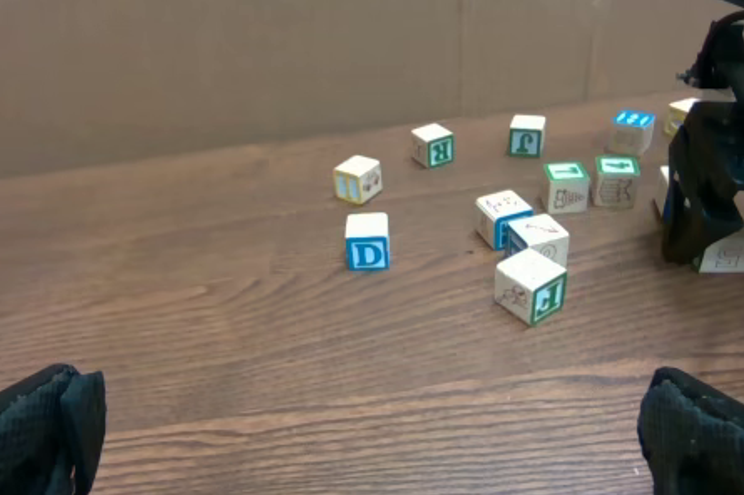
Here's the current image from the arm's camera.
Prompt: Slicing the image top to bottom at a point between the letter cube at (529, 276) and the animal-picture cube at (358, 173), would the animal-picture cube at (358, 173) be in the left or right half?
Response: Left

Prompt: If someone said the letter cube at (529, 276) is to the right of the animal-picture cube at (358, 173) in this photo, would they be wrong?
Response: No

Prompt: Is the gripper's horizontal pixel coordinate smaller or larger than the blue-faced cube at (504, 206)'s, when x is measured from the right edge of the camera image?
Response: Larger

